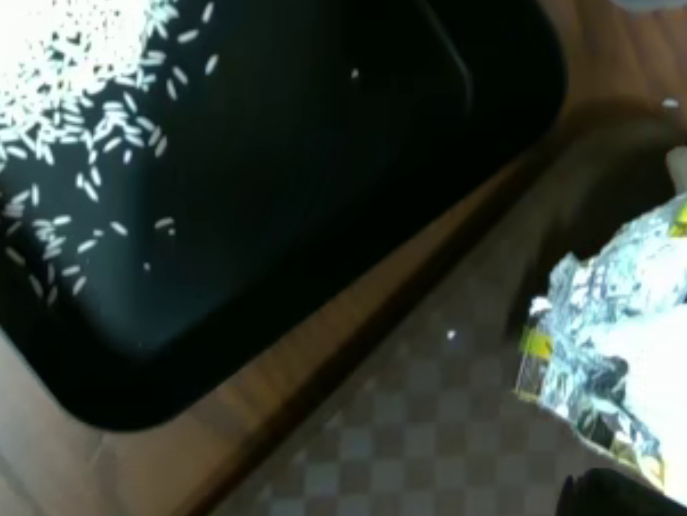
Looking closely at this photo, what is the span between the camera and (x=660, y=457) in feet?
0.915

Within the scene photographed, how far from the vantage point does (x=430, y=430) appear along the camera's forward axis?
27.9cm

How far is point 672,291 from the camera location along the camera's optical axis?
0.875 feet

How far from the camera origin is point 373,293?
270 mm

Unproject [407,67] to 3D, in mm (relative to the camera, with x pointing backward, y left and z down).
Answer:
(-263, -21, -66)

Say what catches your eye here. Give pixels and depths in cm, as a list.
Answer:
- shallow black tray (393, 110): 26.3 cm

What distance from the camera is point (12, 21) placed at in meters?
0.215

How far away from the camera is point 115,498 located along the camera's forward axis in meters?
0.245

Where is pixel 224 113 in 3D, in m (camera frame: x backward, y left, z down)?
(-0.242, 0.040, -0.048)

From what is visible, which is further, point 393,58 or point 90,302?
point 393,58

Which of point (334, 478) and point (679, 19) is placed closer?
point (334, 478)

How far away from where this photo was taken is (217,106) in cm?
24.1

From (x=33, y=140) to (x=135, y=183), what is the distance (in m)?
0.035

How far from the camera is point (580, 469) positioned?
0.996 ft

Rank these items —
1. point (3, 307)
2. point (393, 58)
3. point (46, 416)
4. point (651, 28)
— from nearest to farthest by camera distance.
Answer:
1. point (3, 307)
2. point (46, 416)
3. point (393, 58)
4. point (651, 28)

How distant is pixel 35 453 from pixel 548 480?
19.1 cm

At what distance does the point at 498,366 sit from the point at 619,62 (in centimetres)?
12.2

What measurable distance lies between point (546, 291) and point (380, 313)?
56 mm
